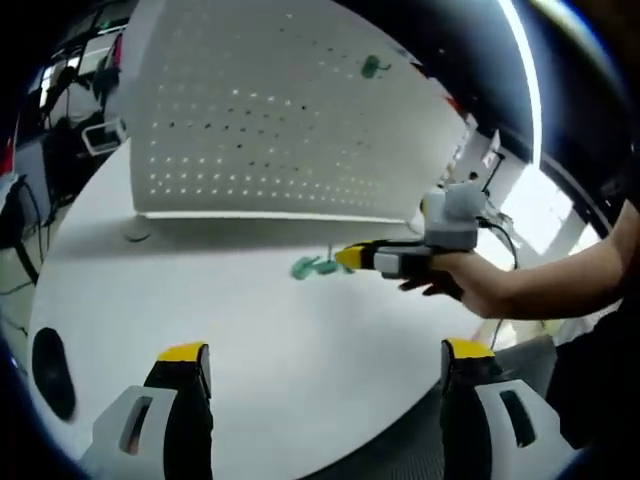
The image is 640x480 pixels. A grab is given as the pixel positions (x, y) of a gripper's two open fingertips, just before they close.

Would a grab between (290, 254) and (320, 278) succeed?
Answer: Yes

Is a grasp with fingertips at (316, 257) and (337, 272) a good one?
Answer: No

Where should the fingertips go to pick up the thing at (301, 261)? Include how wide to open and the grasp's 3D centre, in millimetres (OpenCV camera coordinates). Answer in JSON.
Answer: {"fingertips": [[293, 258], [315, 274]], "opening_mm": 42, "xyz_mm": [-29, 33, 320]}

